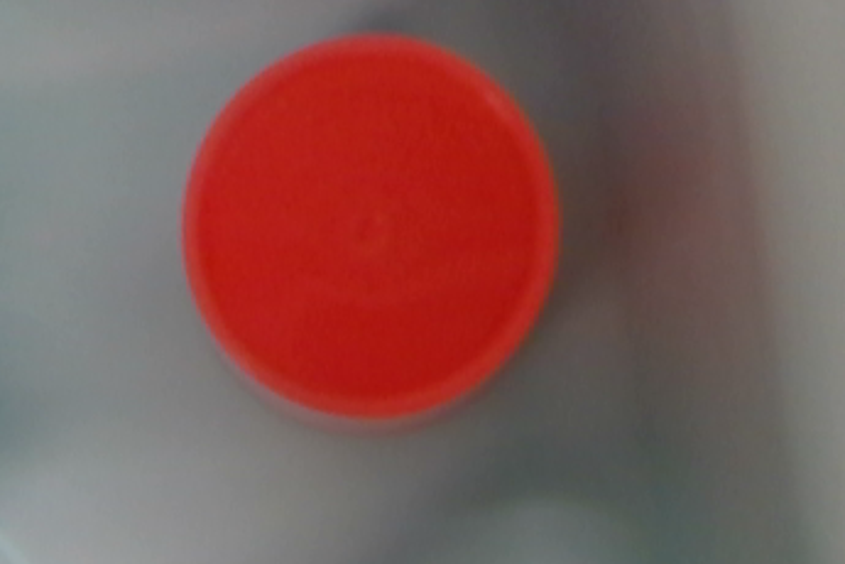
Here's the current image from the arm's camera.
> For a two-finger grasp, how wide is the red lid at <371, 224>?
0.030m.
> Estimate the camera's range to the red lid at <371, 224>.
0.120m.
